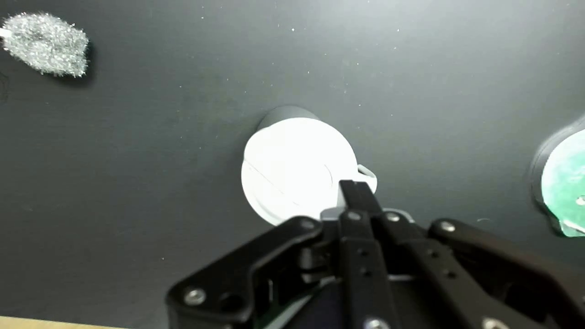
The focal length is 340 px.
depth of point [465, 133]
501 millimeters

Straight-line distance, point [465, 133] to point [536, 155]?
118 millimeters

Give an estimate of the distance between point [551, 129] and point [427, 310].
557 millimeters

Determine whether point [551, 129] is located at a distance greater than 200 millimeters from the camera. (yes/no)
Yes

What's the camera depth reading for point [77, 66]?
419 millimeters

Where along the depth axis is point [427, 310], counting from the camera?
85 millimeters

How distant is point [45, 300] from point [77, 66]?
370 millimeters

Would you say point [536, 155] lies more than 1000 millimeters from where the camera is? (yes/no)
No

